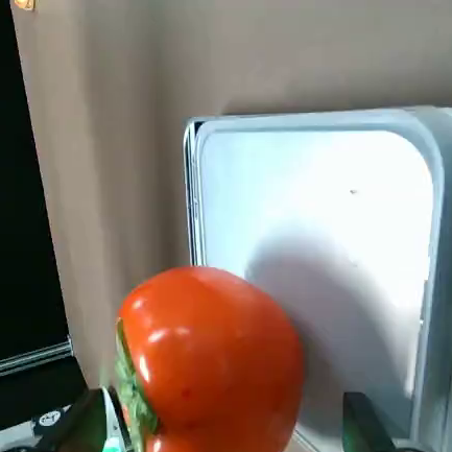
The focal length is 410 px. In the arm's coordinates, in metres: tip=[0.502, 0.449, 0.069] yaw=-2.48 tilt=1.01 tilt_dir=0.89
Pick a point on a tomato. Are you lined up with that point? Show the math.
Tomato: pixel (210, 377)
Where the gripper would land, going straight down: (227, 393)
Error right in the picture ~ 0.009 m (as if seen from straight overhead; perspective puts the point's pixel left of the landing spot)
Error up in the picture ~ 0.018 m
Picture right, in the arm's axes = (cos(yaw), sin(yaw)) = (cos(-2.48), sin(-2.48)) = (-0.789, -0.614)
Picture up, in the arm's axes = (-sin(yaw), cos(yaw)) = (0.614, -0.789)
Move = error right * picture right + error up * picture up = 0.009 * (-0.789, -0.614) + 0.018 * (0.614, -0.789) = (0.004, -0.020) m
Goal = tip + move = (0.502, 0.449) + (0.004, -0.020) = (0.506, 0.429) m
Distance to move = sqrt(0.004**2 + (-0.020)**2) = 0.02040 m
Lined up (within 0.02 m)? 0.02040 >= 0.02, so no
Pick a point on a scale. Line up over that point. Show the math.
Scale: pixel (333, 210)
Where the gripper would land, going straight down: (227, 393)
Error right in the picture ~ 0.013 m
Error up in the picture ~ 0.069 m
Picture right, in the arm's axes = (cos(yaw), sin(yaw)) = (cos(-2.48), sin(-2.48)) = (-0.789, -0.614)
Picture up, in the arm's axes = (-sin(yaw), cos(yaw)) = (0.614, -0.789)
Move = error right * picture right + error up * picture up = 0.013 * (-0.789, -0.614) + 0.069 * (0.614, -0.789) = (0.032, -0.062) m
Goal = tip + move = (0.502, 0.449) + (0.032, -0.062) = (0.534, 0.387) m
Distance to move = sqrt(0.032**2 + (-0.062)**2) = 0.070 m
Lined up before moving (within 0.02 m)? 0.070 >= 0.02, so no
